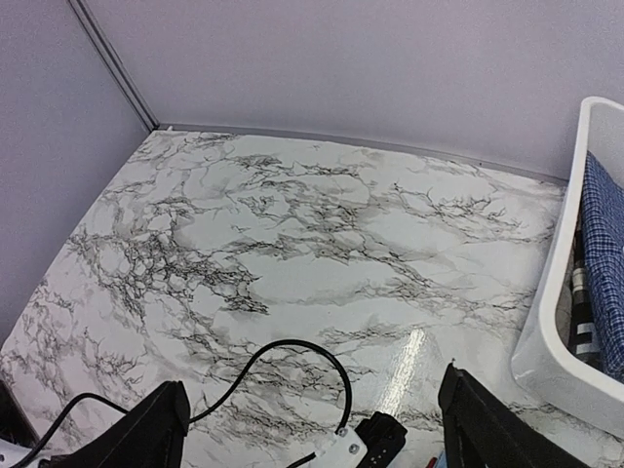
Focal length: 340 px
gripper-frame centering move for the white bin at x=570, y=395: right: 0.219 meters and down: 0.118 meters
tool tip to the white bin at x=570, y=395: 0.254 meters
